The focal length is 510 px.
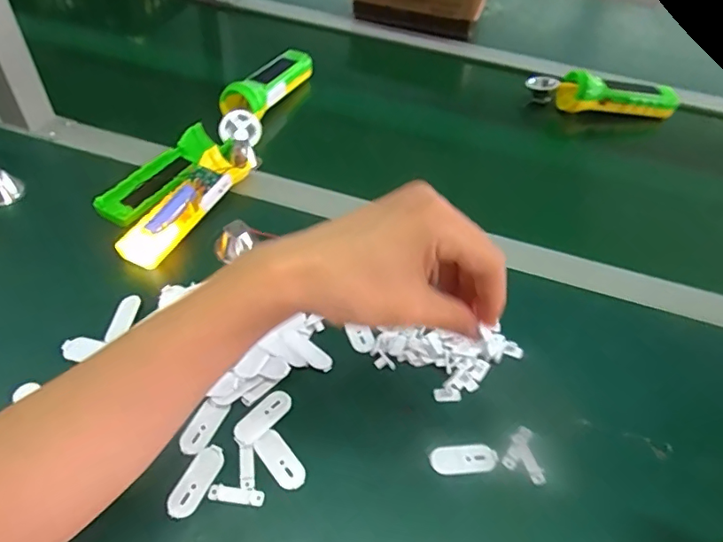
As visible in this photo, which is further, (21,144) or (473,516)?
(21,144)

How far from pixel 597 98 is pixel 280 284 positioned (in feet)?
2.18

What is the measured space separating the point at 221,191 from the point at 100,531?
32.0cm

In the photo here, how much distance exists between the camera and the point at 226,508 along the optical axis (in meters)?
0.34

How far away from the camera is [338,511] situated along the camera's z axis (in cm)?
35.2

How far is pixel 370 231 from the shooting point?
254mm

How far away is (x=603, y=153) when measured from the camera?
0.79 m

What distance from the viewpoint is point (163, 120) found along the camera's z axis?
1028 mm

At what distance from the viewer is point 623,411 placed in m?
0.42

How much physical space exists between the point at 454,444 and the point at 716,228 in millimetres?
642

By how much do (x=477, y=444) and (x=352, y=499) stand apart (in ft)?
0.34

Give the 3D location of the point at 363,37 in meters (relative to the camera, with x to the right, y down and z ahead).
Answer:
(0.004, -0.443, 0.970)

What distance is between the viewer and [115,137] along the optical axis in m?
0.64

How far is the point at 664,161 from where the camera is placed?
774mm

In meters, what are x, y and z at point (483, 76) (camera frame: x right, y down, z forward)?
(0.229, -0.366, 0.963)

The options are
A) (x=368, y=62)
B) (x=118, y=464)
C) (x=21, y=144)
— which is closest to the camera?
(x=118, y=464)

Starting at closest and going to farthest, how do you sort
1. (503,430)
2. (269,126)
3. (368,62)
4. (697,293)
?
(503,430), (697,293), (269,126), (368,62)

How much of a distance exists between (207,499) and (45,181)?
41.2 cm

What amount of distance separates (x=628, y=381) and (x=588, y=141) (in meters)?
0.47

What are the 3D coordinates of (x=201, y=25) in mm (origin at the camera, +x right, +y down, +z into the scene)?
(-309, -475, 988)

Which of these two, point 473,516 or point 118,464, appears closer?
point 118,464

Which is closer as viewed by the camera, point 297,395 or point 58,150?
point 297,395

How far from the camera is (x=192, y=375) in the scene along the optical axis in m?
0.27
